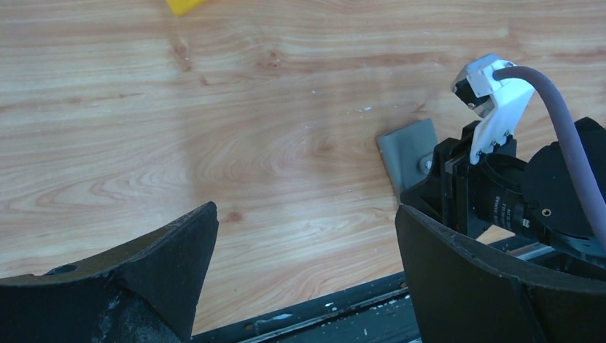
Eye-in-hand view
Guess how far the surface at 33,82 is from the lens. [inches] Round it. about 11 in
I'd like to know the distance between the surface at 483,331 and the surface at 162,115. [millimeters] about 310 mm
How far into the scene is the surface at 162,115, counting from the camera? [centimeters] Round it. about 31 cm
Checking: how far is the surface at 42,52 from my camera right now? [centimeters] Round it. about 28 cm
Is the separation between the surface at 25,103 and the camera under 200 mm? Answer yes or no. no
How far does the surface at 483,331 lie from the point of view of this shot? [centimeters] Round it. about 8 cm
